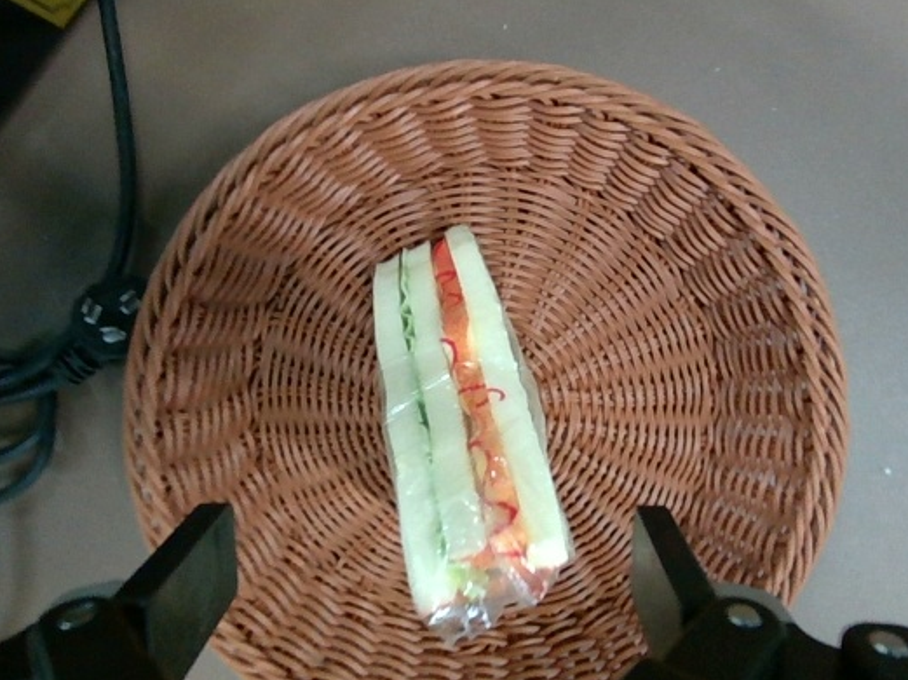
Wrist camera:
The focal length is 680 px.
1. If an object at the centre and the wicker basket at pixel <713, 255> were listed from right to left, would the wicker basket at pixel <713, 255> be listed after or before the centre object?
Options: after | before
before
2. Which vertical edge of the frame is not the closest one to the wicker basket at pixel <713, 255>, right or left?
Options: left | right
left
